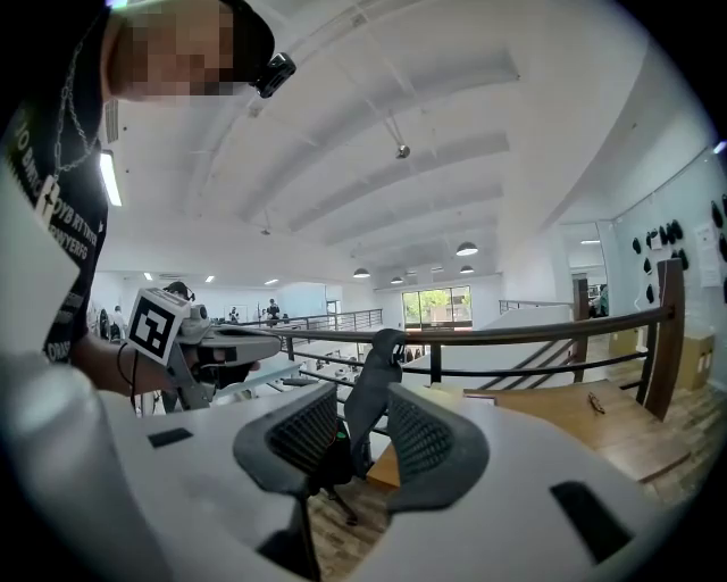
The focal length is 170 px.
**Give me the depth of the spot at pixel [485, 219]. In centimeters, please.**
about 427.7 cm

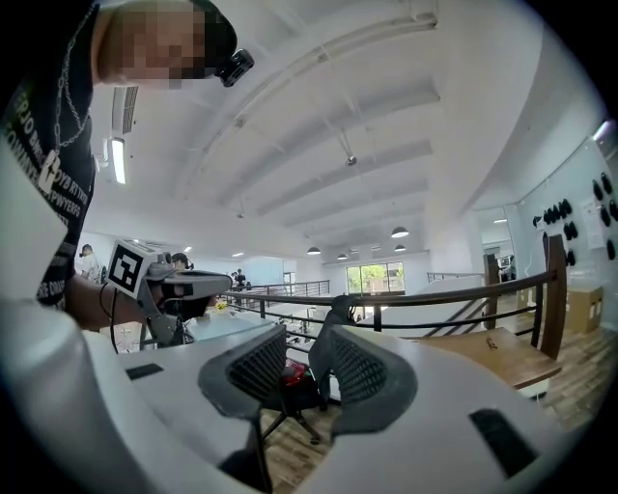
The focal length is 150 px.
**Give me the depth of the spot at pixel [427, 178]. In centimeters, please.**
about 327.5 cm

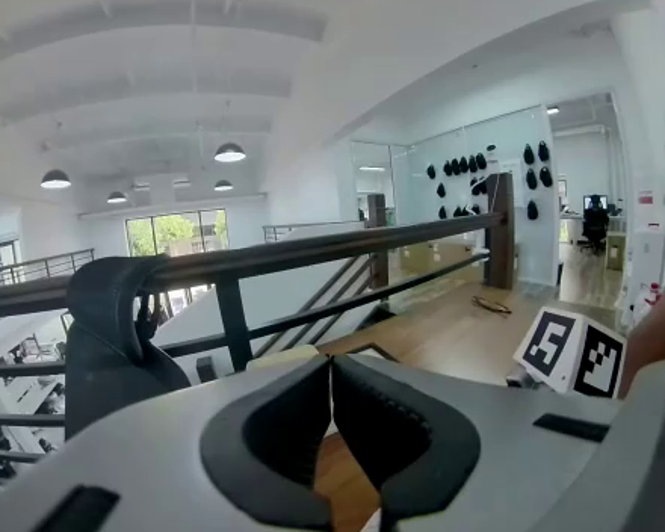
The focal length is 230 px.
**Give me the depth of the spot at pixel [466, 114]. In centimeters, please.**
about 266.8 cm

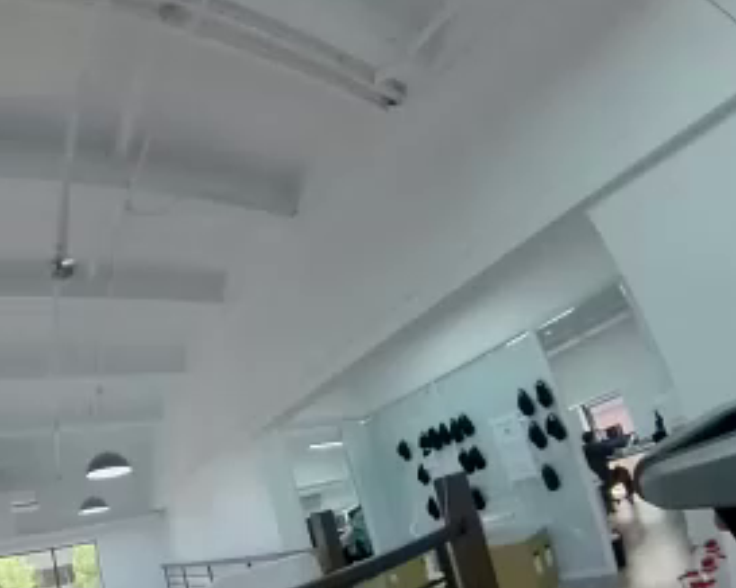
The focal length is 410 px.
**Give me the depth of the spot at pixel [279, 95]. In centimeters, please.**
about 255.7 cm

